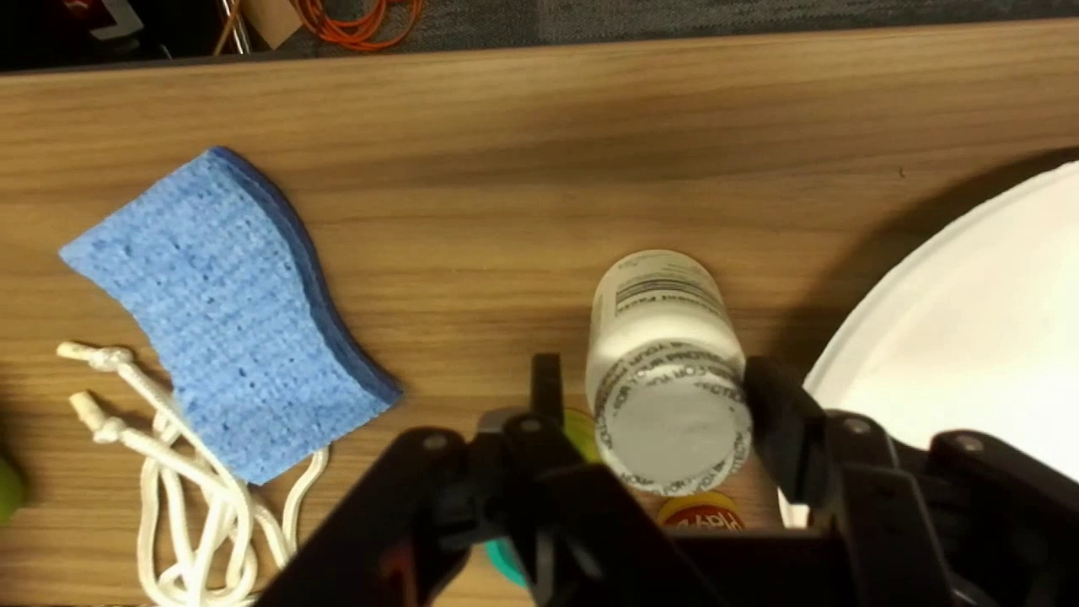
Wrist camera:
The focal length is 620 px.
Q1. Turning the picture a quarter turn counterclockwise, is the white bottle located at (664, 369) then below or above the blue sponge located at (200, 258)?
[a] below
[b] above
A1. [b] above

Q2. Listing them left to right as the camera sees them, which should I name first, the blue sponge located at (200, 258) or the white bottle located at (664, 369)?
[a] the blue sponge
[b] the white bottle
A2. [a] the blue sponge

